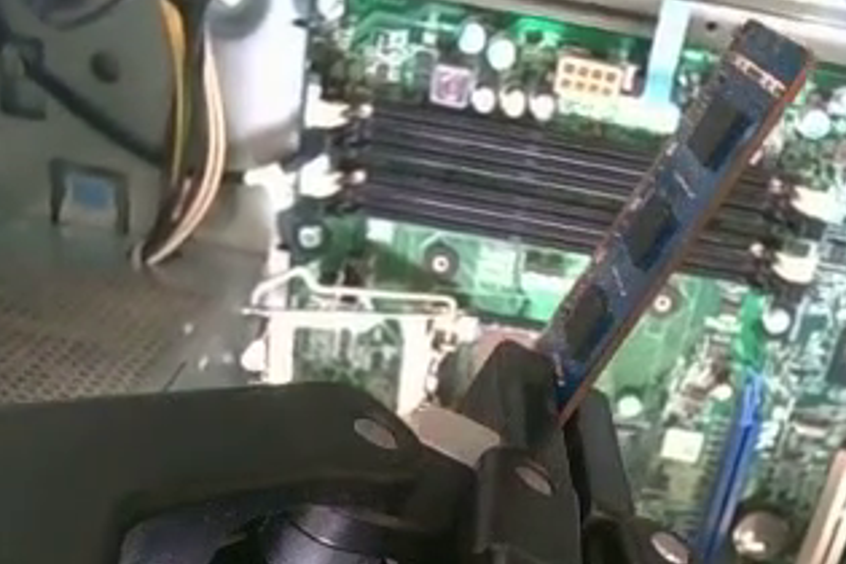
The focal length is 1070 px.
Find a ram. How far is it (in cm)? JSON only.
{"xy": [680, 202], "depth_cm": 13.9}
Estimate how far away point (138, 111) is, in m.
0.341
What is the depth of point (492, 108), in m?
0.320
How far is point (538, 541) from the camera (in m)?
0.111
